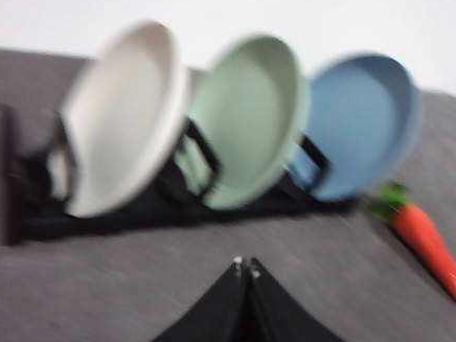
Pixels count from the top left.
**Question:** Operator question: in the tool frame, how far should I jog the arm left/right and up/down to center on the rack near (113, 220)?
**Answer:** left by 5.0 inches; down by 4.9 inches

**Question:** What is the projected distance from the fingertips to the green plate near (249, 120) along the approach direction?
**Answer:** about 15.7 inches

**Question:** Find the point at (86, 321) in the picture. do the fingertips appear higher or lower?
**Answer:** higher

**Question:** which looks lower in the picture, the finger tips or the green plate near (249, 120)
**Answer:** the finger tips

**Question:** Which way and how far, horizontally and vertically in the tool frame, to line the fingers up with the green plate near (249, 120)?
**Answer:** right by 0.1 inches; down by 2.0 inches

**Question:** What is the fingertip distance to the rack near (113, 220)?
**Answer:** about 13.7 inches

